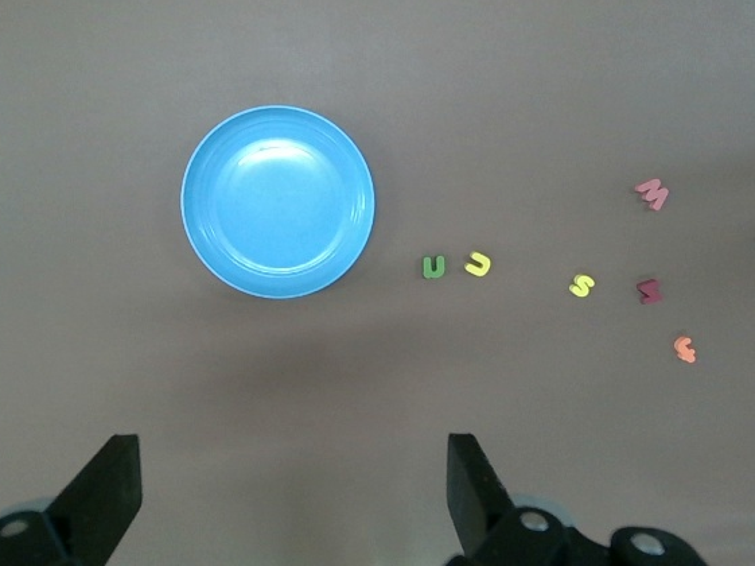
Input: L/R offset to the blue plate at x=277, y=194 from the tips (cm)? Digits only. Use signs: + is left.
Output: 4.4
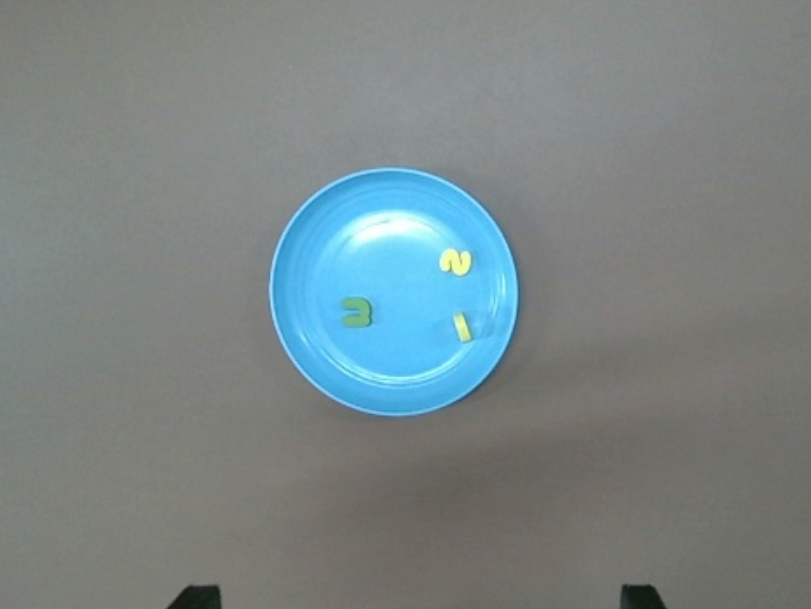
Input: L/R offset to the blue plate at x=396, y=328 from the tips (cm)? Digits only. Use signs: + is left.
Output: 4.7
